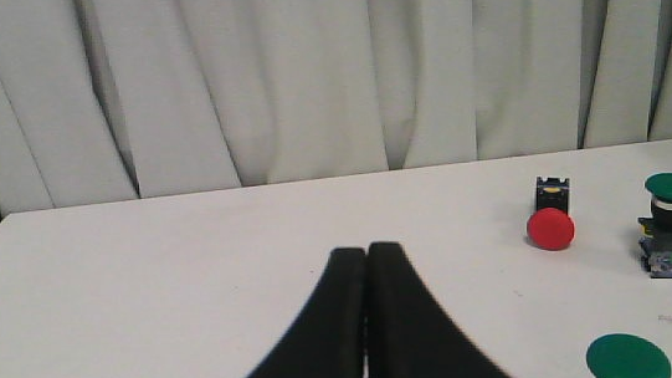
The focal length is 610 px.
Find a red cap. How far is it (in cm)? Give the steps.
Pixel: (550, 228)
Edges: (527, 228), (574, 228)
Size in the image = 574 − 527 = 47 px
Physical size ≈ 3.8 cm
Depth = focal length × physical size ÷ size in the image = 610 × 3.8 ÷ 47 = 49.3 cm
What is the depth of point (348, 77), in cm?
63.2
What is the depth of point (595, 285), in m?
0.47
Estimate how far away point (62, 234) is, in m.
0.61
